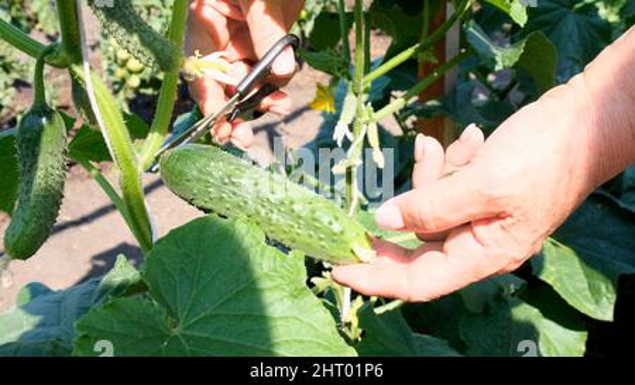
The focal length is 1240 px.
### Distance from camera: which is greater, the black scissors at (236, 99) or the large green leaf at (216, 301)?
The black scissors

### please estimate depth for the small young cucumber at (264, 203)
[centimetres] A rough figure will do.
Roughly 62 centimetres

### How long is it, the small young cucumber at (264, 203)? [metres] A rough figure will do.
Roughly 0.11 metres

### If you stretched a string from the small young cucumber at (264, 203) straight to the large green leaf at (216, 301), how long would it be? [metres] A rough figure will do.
Roughly 0.07 metres

